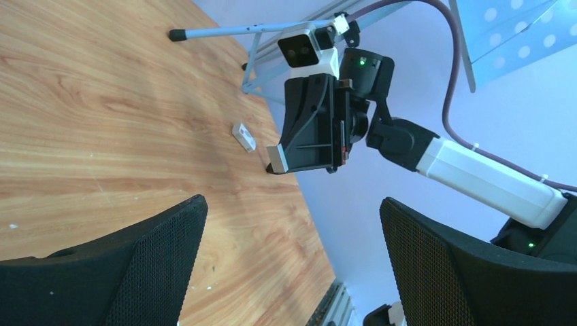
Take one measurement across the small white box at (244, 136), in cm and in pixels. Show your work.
True size ≈ 6.2 cm
Opposite edges: (234, 124), (254, 149)
Apparent size = √((254 - 234)² + (149 - 124)²) = 32 px
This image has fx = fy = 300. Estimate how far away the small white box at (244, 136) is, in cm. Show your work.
Depth = focal length × true size / apparent size = 300 × 6.2 / 32 = 58.1 cm
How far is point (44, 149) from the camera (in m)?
0.232
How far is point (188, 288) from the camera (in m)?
0.307
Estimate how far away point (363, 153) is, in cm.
79.8
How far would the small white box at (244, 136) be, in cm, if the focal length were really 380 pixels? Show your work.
Depth = focal length × true size / apparent size = 380 × 6.2 / 32 = 73.6 cm
